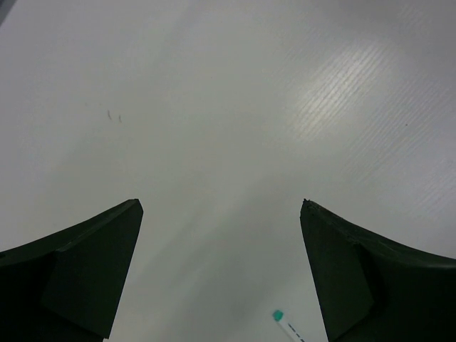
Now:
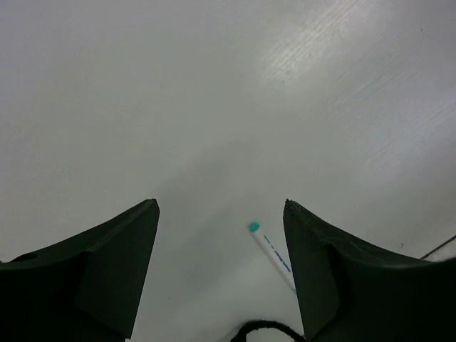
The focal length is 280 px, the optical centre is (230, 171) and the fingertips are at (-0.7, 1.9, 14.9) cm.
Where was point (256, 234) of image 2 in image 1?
[280, 323]
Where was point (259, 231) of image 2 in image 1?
[283, 321]
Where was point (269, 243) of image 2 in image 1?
[294, 331]
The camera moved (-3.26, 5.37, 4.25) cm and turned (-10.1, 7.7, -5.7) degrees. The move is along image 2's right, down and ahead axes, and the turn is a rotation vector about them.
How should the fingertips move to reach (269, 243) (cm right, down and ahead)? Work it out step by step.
Same point in image 1: (294, 331)
Lens distortion: small
Without the rotation = (294, 331) rotated by (10.1, -7.7, 5.7) degrees = (240, 272)
Shift in x = 240 - 269 = -29 px
Pixels from centre = 240 - 230 = 10 px
Depth = (focal length * move right - pixels from centre * move ahead) / shift = (280 * (-3.26) - 10 * 4.25) / (-29) = (-912.8 - 42.5) / (-29) = -955.3 / (-29) = 32.9 cm
Right of the camera = (x - centre x) * depth / focal length = (269 - 230) * 32.9 / 280 = 4.6 cm
Down from the camera = (y - centre y) * depth / focal length = (243 - 171) * 32.9 / 280 = 8.5 cm
From the fingertips = (right, down, depth) - fingertips = (4.6, 8.5, 32.9) - (-0.7, 1.9, 14.9) = (5.3, 6.6, 18.0) cm
Between the fingers? no
